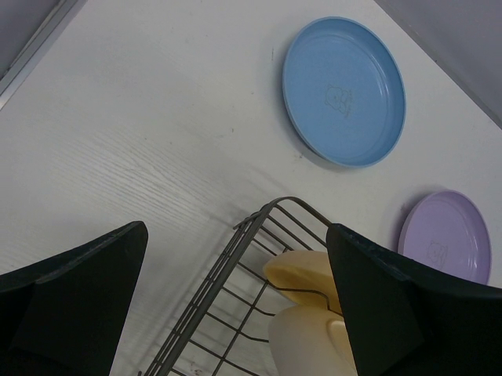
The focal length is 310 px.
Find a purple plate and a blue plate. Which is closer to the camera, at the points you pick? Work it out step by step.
Purple plate: at (445, 236), depth ≈ 48.3 cm
Blue plate: at (342, 82), depth ≈ 42.0 cm
Comparison: 42.0 < 48.3
Closer: blue plate
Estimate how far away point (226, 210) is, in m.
0.348
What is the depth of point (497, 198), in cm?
54.7
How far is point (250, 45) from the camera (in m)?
0.374
